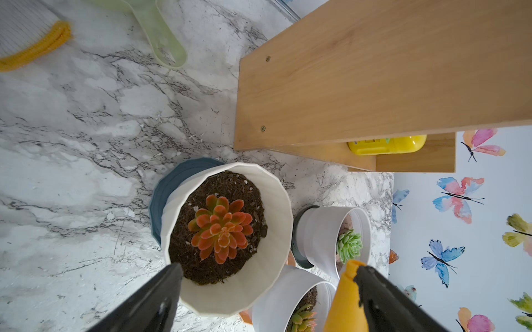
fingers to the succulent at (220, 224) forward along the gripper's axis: 0.08m
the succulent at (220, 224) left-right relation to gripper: Left
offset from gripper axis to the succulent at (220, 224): Left 0.05m and down 0.05m
